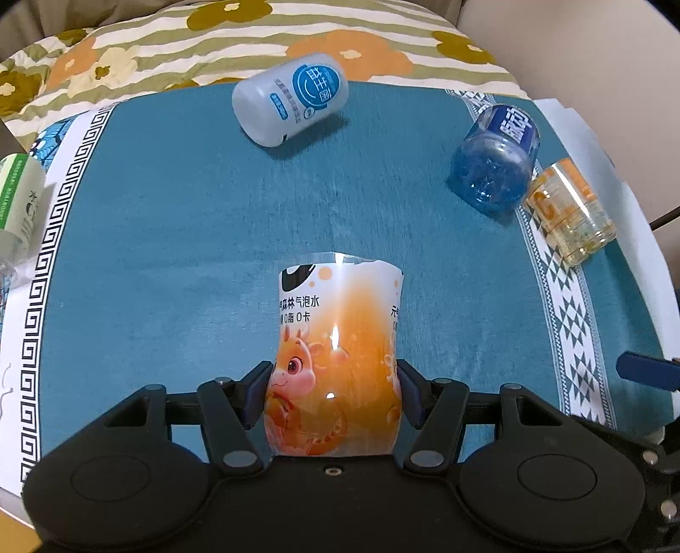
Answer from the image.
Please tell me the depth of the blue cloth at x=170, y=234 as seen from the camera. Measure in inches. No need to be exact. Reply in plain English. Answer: Roughly 8in.
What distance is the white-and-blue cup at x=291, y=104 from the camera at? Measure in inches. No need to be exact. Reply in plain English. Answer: It's about 8in away.
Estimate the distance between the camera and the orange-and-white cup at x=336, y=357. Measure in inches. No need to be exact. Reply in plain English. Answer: I'd estimate 4in.
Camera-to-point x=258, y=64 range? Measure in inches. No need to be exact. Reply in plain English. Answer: Maybe 22in.
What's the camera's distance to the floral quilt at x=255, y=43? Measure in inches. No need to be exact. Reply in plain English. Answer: Somewhere near 23in.
